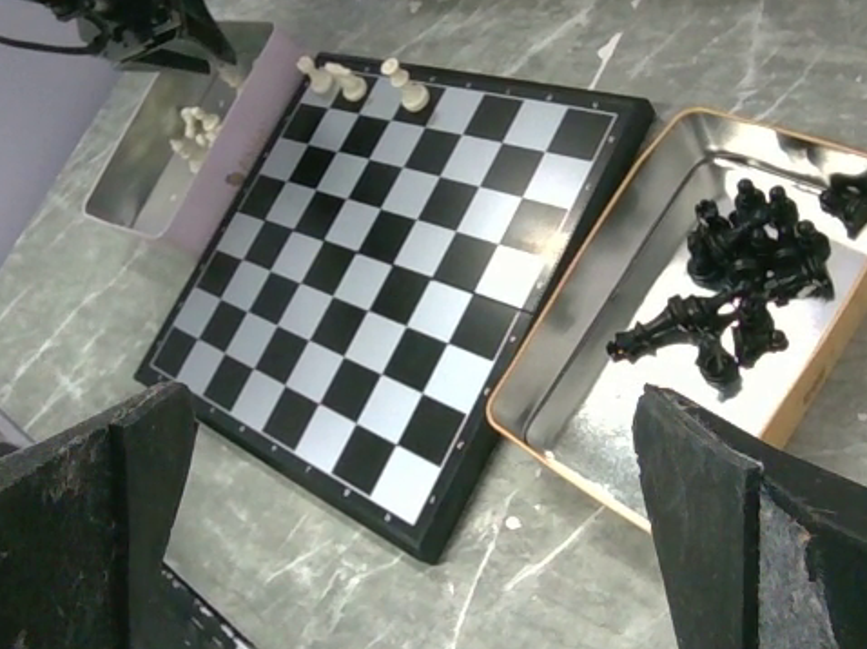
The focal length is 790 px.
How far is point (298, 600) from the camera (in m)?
0.447
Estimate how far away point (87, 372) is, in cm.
61.8
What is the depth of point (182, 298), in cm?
57.3
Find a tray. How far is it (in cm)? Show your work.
Location: (565, 399)
Edge pixels: (591, 494), (812, 138)
Size in the image = sqrt((812 - 591)^2 + (494 - 138)^2) = 419 px
True size: about 20.2 cm
Distance = focal length * true size / size in the image = 790 * 20.2 / 419 = 38.1 cm
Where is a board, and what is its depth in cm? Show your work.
Location: (381, 263)
Edge pixels: (285, 473), (478, 75)
Size in the image = sqrt((478 - 285)^2 + (473 - 75)^2) = 442 px
True size: about 28.0 cm
Distance = focal length * true size / size in the image = 790 * 28.0 / 442 = 50.0 cm
